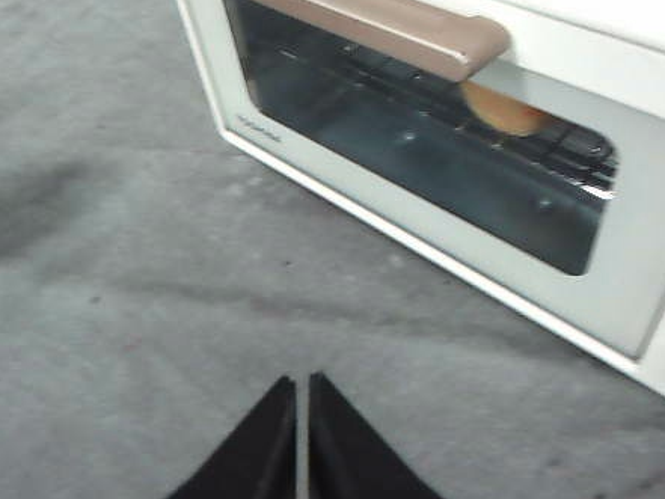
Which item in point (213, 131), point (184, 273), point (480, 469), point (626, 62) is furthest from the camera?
point (213, 131)

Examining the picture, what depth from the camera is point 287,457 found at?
0.333 ft

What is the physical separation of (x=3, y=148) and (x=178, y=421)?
0.30m

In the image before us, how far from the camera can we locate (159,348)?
1.309ft

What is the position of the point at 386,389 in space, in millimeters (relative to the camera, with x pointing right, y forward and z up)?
(29, 369, -75)

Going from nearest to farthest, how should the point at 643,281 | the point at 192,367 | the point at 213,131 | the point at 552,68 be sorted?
the point at 552,68
the point at 643,281
the point at 192,367
the point at 213,131

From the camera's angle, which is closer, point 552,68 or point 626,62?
point 626,62

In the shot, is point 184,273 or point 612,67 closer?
point 612,67

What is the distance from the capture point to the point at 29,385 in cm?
39.2

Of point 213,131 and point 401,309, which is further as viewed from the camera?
point 213,131

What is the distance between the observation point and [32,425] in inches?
14.80

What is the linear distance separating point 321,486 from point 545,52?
190 millimetres

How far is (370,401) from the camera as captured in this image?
14.40 inches

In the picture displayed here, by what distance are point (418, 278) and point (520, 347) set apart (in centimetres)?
7.2

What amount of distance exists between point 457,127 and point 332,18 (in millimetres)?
199

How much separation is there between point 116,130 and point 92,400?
235mm

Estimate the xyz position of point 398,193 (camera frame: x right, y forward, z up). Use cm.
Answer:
(3.7, 37.8, 3.1)

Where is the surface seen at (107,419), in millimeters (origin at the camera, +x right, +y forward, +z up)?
(-124, 374, -94)

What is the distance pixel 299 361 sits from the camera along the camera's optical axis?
1.263 feet

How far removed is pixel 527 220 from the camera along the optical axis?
0.41 m

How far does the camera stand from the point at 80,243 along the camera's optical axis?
0.46 meters

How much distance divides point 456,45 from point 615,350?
179mm

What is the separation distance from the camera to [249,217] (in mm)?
457
